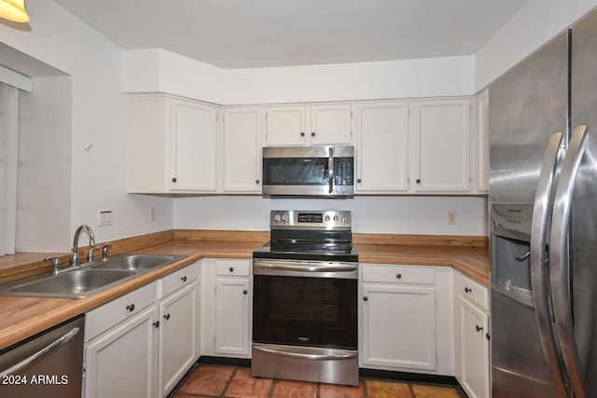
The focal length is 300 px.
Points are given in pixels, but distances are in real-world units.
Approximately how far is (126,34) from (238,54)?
0.75 metres

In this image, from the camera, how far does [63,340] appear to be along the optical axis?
1104mm

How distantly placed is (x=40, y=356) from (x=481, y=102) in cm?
280

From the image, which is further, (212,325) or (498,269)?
(212,325)

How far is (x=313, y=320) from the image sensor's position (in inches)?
81.4

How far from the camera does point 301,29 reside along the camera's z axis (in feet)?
6.31

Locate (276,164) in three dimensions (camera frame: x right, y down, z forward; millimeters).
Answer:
(-177, -279, 2418)

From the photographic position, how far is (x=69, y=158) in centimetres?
181

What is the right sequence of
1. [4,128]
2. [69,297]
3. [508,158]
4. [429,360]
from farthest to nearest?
[429,360] → [4,128] → [69,297] → [508,158]

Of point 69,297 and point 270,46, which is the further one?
point 270,46

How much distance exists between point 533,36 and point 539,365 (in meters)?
1.63

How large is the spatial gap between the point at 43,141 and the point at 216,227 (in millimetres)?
1456

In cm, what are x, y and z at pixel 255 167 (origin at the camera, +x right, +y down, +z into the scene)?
(-36, -27, 251)

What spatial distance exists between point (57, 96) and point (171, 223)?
1398 millimetres

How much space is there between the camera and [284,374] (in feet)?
6.89

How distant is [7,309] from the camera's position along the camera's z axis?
112cm

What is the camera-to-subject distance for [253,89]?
2508 millimetres

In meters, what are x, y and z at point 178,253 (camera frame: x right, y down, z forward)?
(-0.90, 0.41, 2.25)

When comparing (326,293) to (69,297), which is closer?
(69,297)

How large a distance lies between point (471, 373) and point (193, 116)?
2622 millimetres

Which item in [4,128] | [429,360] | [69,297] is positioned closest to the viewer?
[69,297]

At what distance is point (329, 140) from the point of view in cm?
242

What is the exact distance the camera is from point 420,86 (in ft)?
7.60
